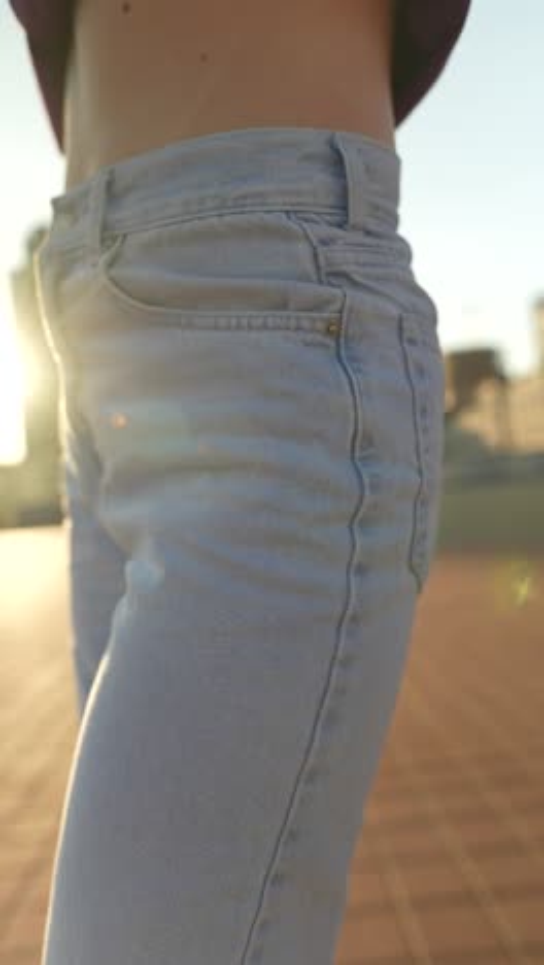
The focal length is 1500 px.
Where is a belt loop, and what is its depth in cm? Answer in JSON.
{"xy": [353, 180], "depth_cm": 84.5}
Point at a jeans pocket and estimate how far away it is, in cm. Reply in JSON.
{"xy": [425, 438], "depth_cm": 83.9}
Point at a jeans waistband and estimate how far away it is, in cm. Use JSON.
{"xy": [233, 182], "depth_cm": 82.8}
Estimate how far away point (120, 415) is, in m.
0.825
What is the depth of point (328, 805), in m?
0.788
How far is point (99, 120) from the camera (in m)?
0.909
